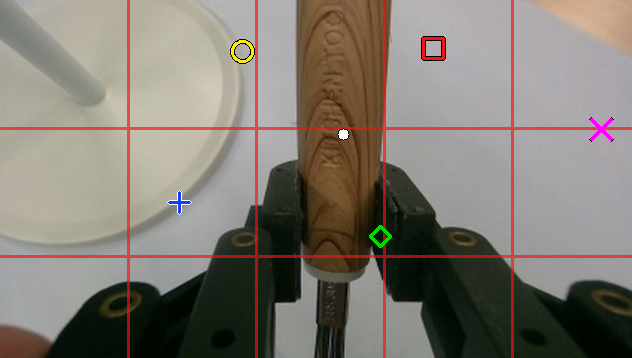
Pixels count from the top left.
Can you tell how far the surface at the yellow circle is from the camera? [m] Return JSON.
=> {"result_m": 0.252}
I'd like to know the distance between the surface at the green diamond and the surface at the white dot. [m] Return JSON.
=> {"result_m": 0.029}
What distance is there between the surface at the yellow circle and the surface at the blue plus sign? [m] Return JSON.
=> {"result_m": 0.126}
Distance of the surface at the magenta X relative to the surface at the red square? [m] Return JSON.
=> {"result_m": 0.133}
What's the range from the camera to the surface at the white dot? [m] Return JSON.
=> {"result_m": 0.085}
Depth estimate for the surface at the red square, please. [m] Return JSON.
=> {"result_m": 0.253}
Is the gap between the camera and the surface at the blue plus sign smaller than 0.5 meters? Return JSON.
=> {"result": true}
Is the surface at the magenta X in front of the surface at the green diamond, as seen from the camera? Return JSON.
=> {"result": false}
